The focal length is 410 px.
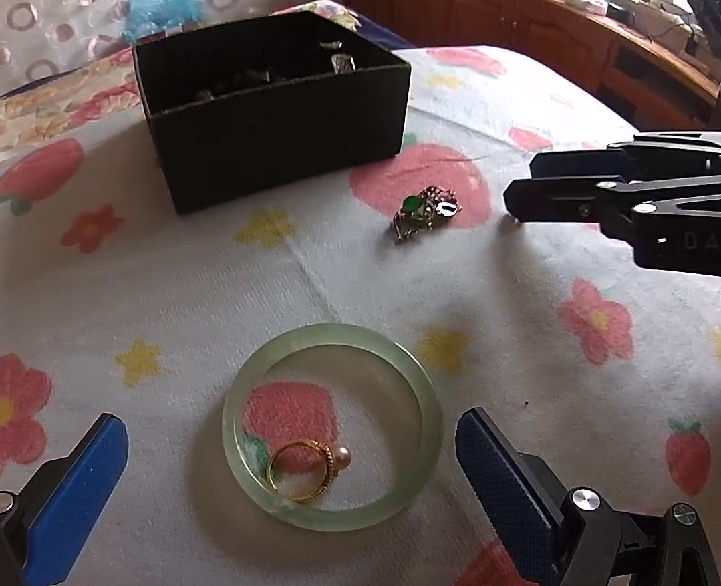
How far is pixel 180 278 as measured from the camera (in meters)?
0.161

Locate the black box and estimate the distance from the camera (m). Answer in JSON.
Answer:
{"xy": [272, 111], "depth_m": 0.165}

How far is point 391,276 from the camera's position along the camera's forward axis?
171 millimetres

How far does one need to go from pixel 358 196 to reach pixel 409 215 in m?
0.031

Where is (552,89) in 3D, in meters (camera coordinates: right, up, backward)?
(0.191, 0.190, -0.328)

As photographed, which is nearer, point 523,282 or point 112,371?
point 112,371

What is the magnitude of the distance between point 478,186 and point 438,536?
6.81 inches

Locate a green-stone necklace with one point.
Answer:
[425, 210]

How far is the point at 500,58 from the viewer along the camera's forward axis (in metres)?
0.363

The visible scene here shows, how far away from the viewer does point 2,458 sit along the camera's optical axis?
0.101 m

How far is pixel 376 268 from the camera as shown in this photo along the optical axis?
0.565 feet

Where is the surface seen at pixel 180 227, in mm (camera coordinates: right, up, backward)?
(-84, 31, -179)

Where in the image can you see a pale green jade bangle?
(332,425)

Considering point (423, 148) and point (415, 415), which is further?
point (423, 148)

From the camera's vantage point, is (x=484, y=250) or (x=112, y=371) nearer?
(x=112, y=371)

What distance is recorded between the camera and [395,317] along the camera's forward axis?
0.519 ft

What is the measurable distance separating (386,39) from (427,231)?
1.154 metres

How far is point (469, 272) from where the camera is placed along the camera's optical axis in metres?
0.176

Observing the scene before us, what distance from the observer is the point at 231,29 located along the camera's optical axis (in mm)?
225

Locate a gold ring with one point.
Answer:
(302, 467)
